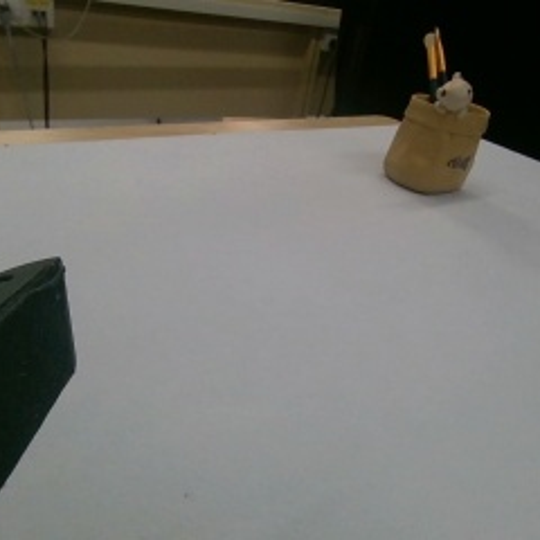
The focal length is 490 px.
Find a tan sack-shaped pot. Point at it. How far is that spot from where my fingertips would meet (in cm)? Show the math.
Where the fingertips would meet: pixel (305, 297), depth ≈ 11.2 cm
Tan sack-shaped pot: pixel (430, 154), depth ≈ 43.6 cm
Forward = object depth - fingertip depth = 43.6 - 11.2 = 32.4 cm
Right of the fingertips ≈ 14.4 cm
Down from the fingertips ≈ -10.9 cm
Total distance = sqrt(forward^2 + right^2 + down^2) = sqrt(32.4^2 + 14.4^2 + (-10.9)^2) = 37.1 cm
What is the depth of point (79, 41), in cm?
145.6
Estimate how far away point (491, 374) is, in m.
0.248
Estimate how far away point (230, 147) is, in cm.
48.2
